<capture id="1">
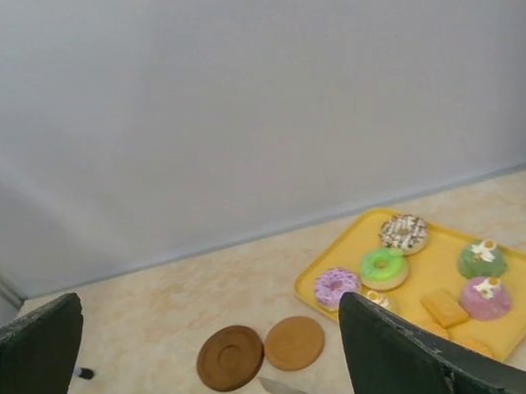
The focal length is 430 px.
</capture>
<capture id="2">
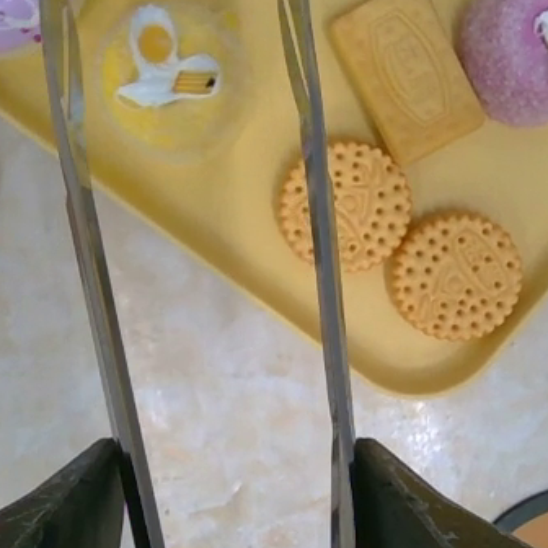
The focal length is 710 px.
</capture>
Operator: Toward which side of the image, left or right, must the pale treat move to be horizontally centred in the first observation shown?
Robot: Left
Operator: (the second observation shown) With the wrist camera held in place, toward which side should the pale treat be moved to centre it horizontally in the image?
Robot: Right
